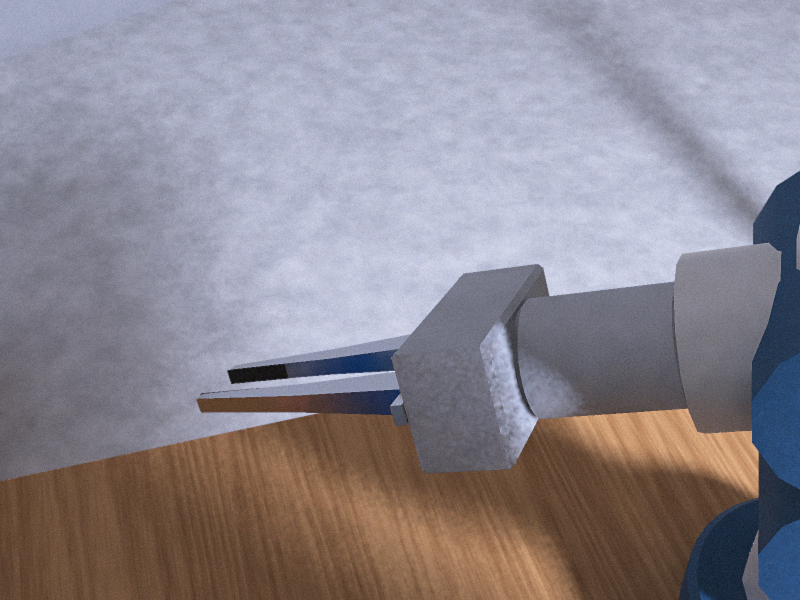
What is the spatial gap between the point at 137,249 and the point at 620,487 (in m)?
1.665

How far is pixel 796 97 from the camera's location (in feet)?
8.381

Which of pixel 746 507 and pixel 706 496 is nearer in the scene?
pixel 746 507

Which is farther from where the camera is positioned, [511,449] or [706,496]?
[706,496]

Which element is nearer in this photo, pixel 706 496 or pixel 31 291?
pixel 706 496

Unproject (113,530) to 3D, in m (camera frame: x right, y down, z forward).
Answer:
(-0.156, 0.126, 0.612)

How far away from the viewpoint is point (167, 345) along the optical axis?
1.970m

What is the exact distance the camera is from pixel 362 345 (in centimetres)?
53.7

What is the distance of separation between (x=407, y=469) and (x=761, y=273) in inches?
11.11

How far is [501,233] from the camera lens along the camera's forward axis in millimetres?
2197

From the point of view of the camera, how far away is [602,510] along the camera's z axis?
622 millimetres

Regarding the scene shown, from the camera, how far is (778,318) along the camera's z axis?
1.300ft

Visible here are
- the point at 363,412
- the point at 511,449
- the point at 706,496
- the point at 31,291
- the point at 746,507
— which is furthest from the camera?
the point at 31,291

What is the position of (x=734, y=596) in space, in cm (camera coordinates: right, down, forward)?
(16.1, 14.3, 54.2)

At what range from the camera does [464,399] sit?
44.3 cm

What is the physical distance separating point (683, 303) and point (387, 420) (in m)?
0.282

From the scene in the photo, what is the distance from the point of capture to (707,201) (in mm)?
2272

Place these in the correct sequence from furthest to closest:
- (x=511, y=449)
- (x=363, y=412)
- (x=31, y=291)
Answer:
(x=31, y=291)
(x=363, y=412)
(x=511, y=449)

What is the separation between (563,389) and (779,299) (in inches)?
3.65

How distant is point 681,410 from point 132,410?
4.388 feet

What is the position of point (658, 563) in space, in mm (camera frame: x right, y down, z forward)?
(137, 140, 596)

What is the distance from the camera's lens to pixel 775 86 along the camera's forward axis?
258.8 centimetres
